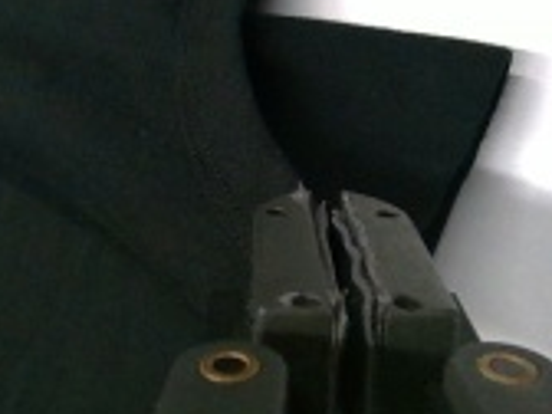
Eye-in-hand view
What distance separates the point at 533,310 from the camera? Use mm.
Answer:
Roughly 131mm.
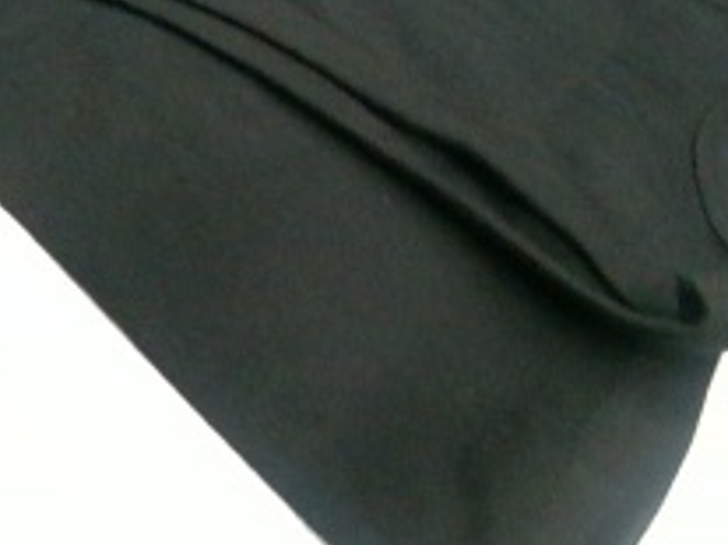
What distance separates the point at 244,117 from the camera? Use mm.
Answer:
Roughly 198mm.
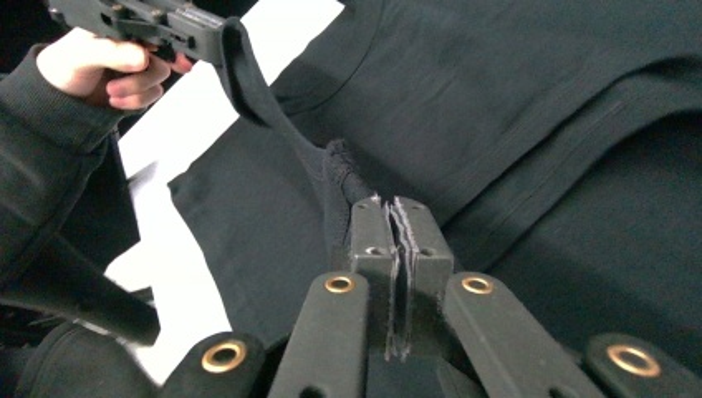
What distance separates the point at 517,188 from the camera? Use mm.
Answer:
Roughly 170mm.
